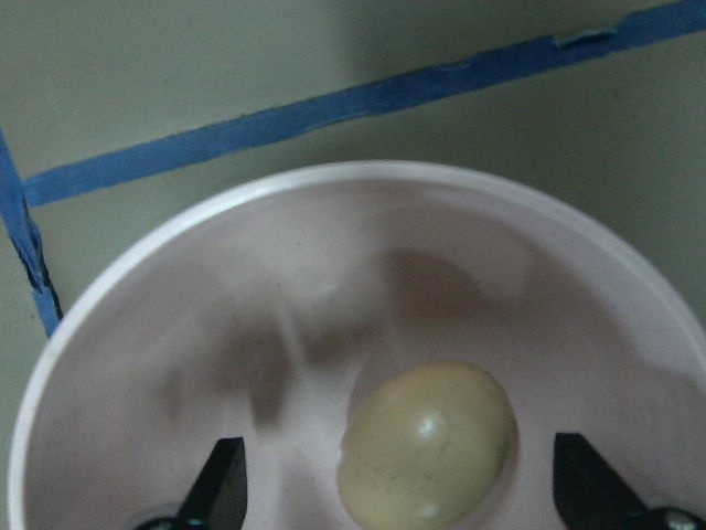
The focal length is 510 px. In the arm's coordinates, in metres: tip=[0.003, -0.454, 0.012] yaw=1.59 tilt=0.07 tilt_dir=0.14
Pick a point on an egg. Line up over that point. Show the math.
Egg: at (425, 446)
Where the gripper would land: (395, 450)
Gap right in the image ≈ 0.005 m
Gap up in the image ≈ 0.016 m
Image right, in the arm's axes = (cos(yaw), sin(yaw)) = (cos(1.59), sin(1.59)) = (-0.019, 1.000)
Image up, in the arm's axes = (-sin(yaw), cos(yaw)) = (-1.000, -0.019)
Move = gap right · image right + gap up · image up = 0.005 · (-0.019, 1.000) + 0.016 · (-1.000, -0.019) = (-0.016, 0.005) m
New position = tip + move = (0.003, -0.454) + (-0.016, 0.005) = (-0.013, -0.449) m
Distance to move = √((-0.016)² + 0.005²) = 0.017 m
Lined up to begin with (within 0.02 m)? 0.017 < 0.02, so yes
